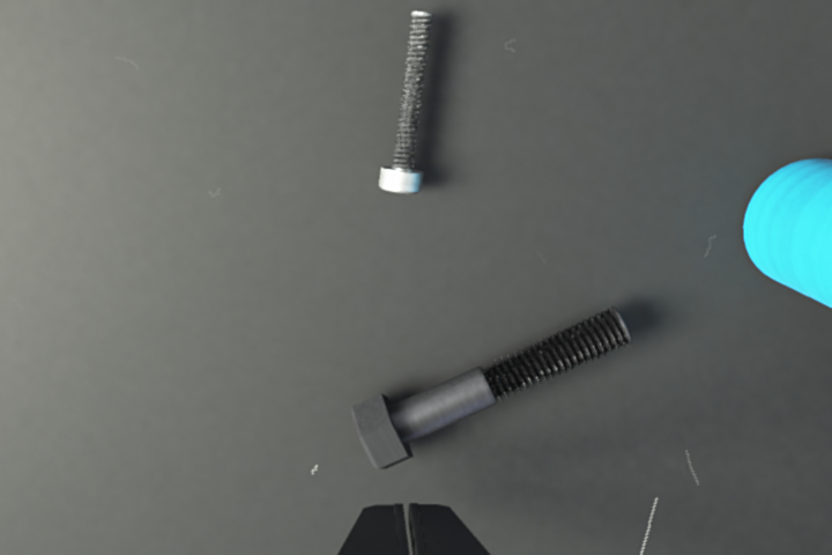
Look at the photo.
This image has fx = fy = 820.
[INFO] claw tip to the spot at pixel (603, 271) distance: 2.3 in.
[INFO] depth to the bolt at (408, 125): 5.7 in.
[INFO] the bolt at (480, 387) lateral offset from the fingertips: Right 0.5 in.
